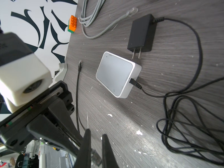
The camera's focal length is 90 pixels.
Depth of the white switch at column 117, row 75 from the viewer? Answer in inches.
Somewhere near 7.6 in.
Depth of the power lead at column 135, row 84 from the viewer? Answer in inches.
Somewhere near 6.7 in.
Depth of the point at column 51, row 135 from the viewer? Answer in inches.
Somewhere near 4.1 in.
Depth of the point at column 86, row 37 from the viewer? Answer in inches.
Somewhere near 15.1 in.
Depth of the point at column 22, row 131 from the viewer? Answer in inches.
Somewhere near 3.9 in.
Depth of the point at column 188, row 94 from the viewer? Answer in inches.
Somewhere near 5.2 in.
